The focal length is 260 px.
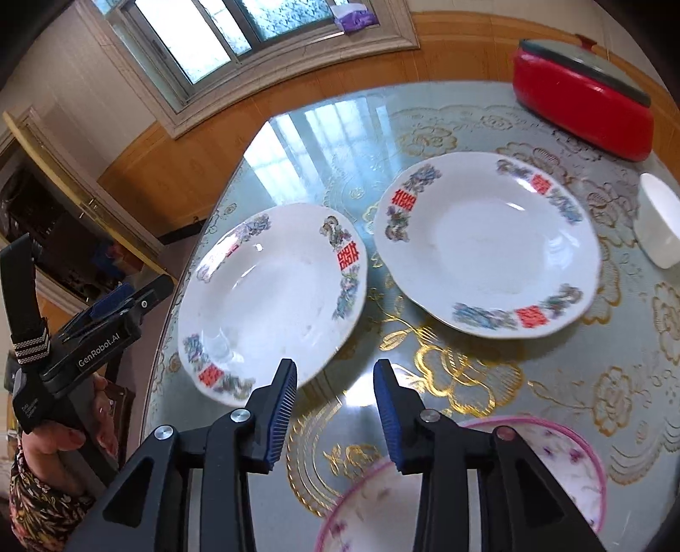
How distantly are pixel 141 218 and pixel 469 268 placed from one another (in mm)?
2527

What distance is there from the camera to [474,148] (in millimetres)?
272

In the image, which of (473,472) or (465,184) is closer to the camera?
(473,472)

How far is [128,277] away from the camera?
2.257m

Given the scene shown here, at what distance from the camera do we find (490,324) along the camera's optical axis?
0.141 m

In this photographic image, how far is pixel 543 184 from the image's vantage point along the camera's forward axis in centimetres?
17.3

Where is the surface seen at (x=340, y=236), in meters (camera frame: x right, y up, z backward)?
(0.005, 0.051, -0.221)

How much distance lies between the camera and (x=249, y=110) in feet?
3.351

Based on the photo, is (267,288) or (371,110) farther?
(371,110)

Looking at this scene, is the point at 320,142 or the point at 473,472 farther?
the point at 320,142

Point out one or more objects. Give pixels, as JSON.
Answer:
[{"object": "red lidded pot", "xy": [582, 106]}, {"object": "pink-rimmed bowl", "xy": [569, 463]}, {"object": "small white bowl", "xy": [659, 220]}]

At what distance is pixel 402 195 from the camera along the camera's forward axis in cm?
22.1

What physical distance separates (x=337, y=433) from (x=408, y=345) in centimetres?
8.6

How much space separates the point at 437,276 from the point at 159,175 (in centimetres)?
194.9

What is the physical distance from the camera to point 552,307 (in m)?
0.132

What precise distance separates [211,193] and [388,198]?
171.8 centimetres

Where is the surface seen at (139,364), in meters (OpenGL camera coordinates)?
(-1.471, -0.523, -1.505)

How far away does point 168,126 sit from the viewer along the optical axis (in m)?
1.040
